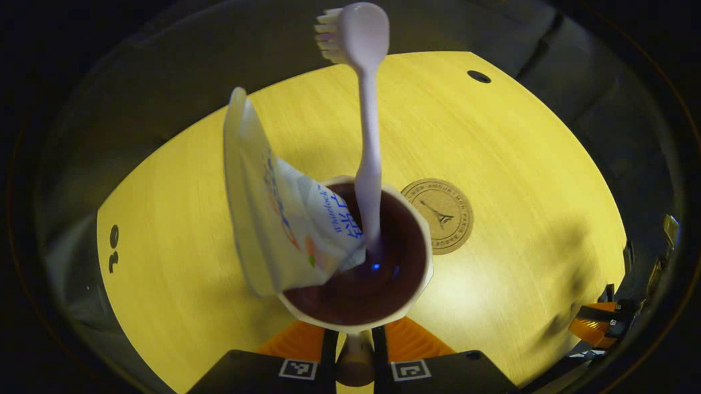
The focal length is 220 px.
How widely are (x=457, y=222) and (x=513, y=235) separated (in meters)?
0.09

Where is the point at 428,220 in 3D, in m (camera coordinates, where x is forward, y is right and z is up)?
(0.220, 0.085, -0.028)

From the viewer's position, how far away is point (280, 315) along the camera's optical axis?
0.19 metres

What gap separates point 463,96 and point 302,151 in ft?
0.96

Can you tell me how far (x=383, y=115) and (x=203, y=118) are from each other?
1.053 ft

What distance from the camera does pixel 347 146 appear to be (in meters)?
0.26

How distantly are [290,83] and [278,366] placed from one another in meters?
0.41

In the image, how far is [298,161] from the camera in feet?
0.85

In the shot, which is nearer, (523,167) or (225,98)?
(523,167)

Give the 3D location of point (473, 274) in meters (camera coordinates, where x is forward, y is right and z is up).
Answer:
(0.193, 0.135, -0.094)

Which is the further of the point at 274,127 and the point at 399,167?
the point at 274,127

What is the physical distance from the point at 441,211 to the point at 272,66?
0.35m

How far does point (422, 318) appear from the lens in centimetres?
17.8

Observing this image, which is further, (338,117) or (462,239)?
(338,117)

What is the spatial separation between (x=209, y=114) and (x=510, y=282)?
55.0 centimetres

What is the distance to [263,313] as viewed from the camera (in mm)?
187

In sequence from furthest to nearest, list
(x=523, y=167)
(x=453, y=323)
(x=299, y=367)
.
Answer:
(x=523, y=167) > (x=453, y=323) > (x=299, y=367)

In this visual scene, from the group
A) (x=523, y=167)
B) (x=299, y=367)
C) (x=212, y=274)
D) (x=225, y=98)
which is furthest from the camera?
(x=225, y=98)

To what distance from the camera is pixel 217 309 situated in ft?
0.61

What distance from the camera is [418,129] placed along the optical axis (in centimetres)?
27.0

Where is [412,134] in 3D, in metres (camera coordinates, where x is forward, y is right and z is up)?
(0.267, 0.081, 0.096)

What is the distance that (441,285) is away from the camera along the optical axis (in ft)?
0.63

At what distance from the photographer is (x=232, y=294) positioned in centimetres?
19.5
